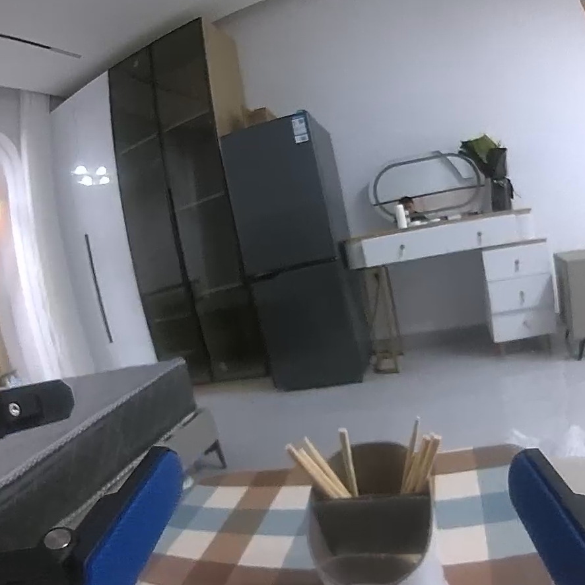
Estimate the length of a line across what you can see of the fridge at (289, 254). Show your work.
Actual size ≈ 51.1 cm
Edge pixels: (243, 264), (342, 244)
Size in the image = √((342 - 243)² + (264 - 244)²) = 101 px
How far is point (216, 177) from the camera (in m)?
2.034
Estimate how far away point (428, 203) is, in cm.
222.2
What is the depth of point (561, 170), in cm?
200.4
